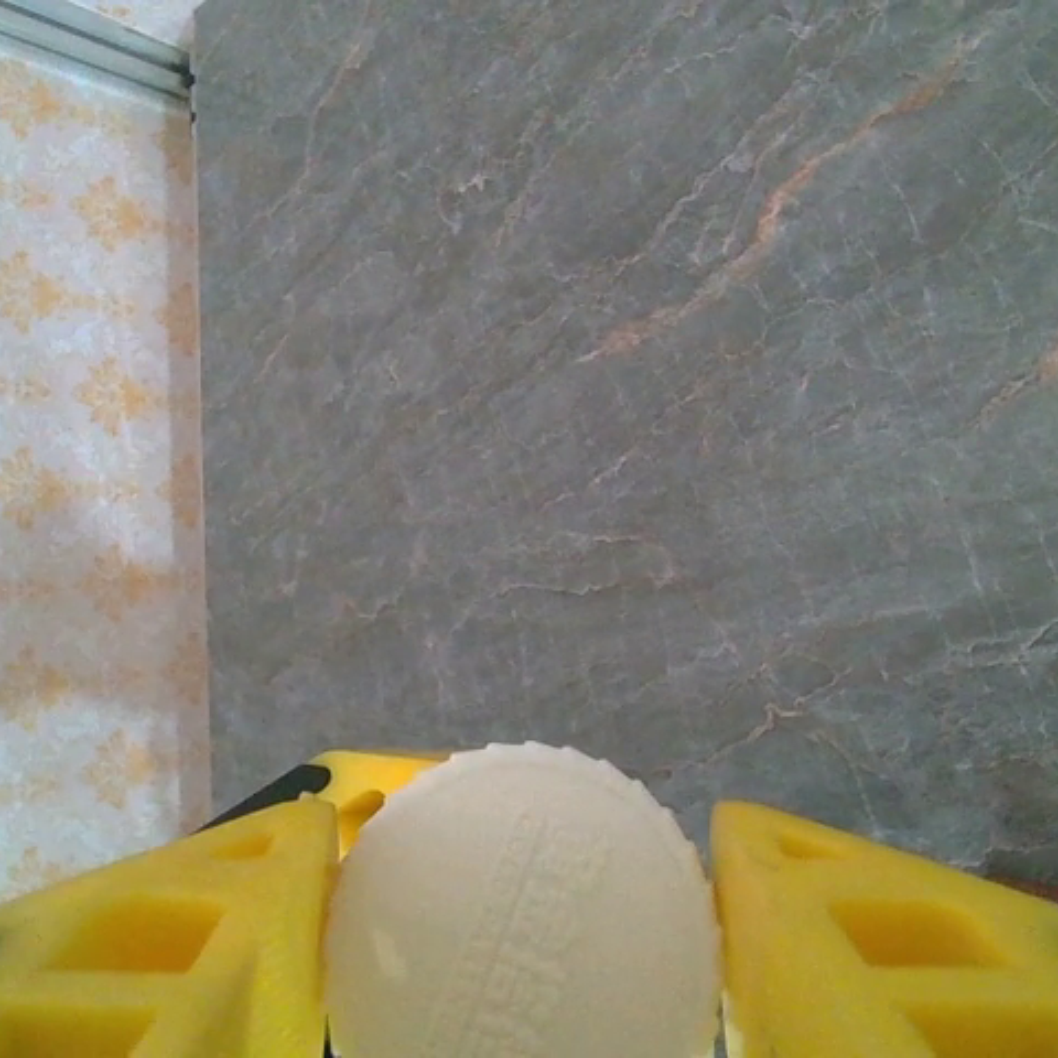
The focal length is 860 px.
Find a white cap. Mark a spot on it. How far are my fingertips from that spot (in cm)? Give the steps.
Where the fingertips would meet: at (530, 845), depth ~ 9.3 cm
White cap: at (525, 904), depth ~ 8.2 cm
Ahead = object depth - fingertip depth = 8.2 - 9.3 = -1.1 cm
Right of the fingertips ~ 0.0 cm
Down from the fingertips ~ 0.2 cm
Straight-line distance = sqrt(ahead**2 + right**2 + down**2) = sqrt((-1.1)**2 + 0.0**2 + 0.2**2) = 1.1 cm
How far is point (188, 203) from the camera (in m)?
0.71
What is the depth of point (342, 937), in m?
0.08
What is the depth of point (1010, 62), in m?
0.26
